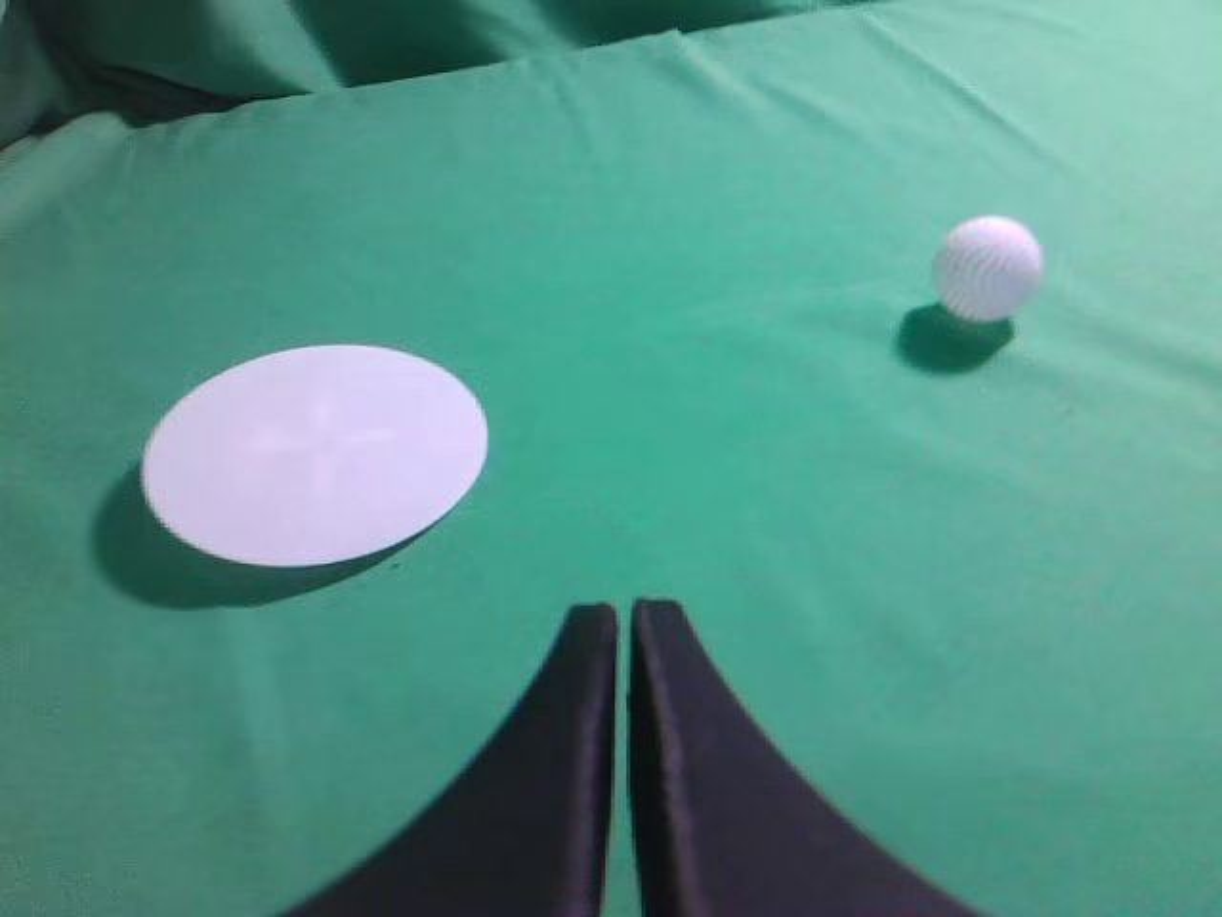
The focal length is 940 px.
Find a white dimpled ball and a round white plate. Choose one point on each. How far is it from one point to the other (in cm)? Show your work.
White dimpled ball: at (990, 258), depth ~ 35.2 cm
Round white plate: at (308, 457), depth ~ 33.8 cm
Gap across the image ~ 26.0 cm
Depth gap = 35.2 - 33.8 = 1.4 cm
Distance = sqrt(gap across the image**2 + depth gap**2) = sqrt(26.0**2 + 1.4**2) = 26.0 cm
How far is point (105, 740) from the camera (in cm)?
26.3
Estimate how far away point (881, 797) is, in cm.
23.2
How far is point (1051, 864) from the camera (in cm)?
21.7
